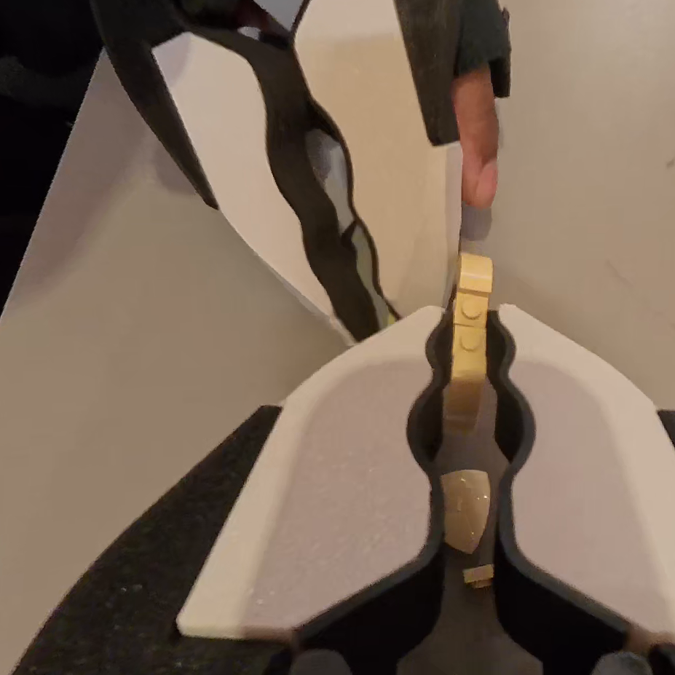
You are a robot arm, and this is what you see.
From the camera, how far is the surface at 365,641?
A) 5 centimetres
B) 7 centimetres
B) 7 centimetres

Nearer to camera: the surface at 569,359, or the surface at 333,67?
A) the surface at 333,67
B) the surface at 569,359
B) the surface at 569,359

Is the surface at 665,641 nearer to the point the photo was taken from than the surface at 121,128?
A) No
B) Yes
B) Yes

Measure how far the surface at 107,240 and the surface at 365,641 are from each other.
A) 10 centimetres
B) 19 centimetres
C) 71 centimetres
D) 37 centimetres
B) 19 centimetres

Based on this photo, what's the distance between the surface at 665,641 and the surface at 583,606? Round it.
1 centimetre

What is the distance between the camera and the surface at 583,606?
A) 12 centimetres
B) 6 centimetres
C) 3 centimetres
B) 6 centimetres

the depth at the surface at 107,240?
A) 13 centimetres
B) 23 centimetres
B) 23 centimetres

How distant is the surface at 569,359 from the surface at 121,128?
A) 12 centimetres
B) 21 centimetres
B) 21 centimetres

